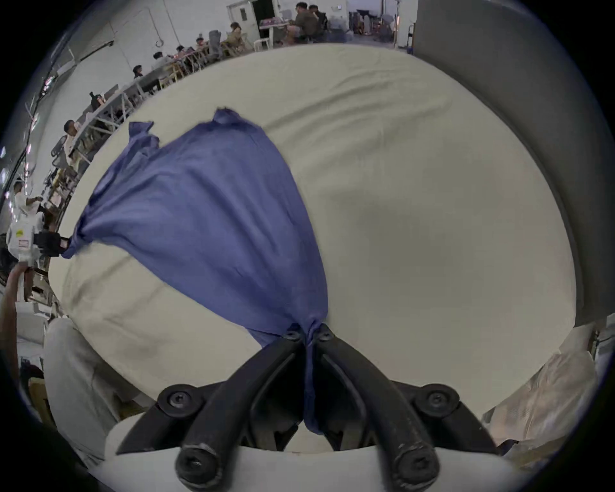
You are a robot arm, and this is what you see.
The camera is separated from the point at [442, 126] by 21 cm.
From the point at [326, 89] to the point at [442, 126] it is 22 cm.
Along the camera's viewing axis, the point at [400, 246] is 15 cm out.
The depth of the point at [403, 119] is 21 cm.
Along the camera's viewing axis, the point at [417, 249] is 14 cm out.
